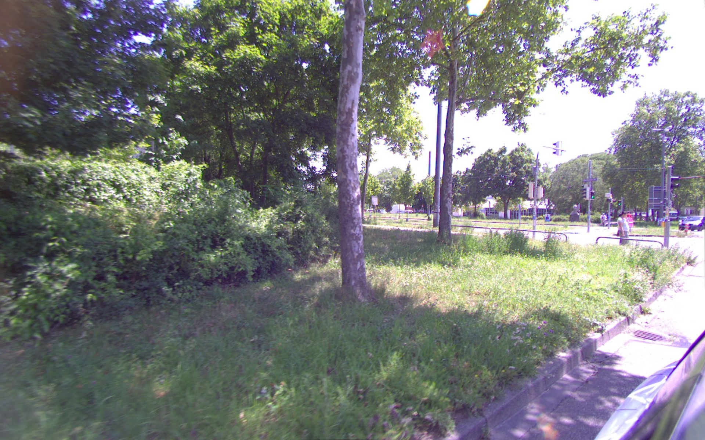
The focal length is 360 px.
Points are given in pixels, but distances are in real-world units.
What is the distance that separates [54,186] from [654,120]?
65700mm

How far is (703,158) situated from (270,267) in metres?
59.1

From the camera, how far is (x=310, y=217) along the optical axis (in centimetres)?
852

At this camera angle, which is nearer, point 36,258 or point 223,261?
point 36,258

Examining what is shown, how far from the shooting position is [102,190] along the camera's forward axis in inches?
333

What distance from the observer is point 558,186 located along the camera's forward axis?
7868 cm

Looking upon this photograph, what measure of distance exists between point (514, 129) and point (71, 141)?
586 inches

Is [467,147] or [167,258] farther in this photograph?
[467,147]

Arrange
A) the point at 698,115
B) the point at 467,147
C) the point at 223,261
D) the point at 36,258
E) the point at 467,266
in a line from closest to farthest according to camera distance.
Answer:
the point at 36,258 → the point at 223,261 → the point at 467,266 → the point at 467,147 → the point at 698,115

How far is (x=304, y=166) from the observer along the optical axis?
120 ft

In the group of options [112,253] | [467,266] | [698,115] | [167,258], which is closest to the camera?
[112,253]

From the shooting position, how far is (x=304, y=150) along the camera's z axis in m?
35.8

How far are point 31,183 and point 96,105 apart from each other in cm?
444

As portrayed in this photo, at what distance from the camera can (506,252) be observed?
9630 mm

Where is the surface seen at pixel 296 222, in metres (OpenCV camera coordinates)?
(-1.19, 0.14, 8.42)

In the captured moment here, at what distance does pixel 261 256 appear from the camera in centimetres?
684

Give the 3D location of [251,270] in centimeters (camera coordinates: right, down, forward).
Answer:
(-183, 101, 695)

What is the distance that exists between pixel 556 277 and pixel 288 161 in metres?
10.3

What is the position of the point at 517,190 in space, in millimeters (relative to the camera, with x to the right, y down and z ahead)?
(26225, -3713, 56461)

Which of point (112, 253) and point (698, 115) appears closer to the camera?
point (112, 253)

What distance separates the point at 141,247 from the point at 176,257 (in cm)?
66

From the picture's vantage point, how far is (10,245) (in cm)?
400

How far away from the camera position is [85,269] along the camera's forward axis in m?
4.40
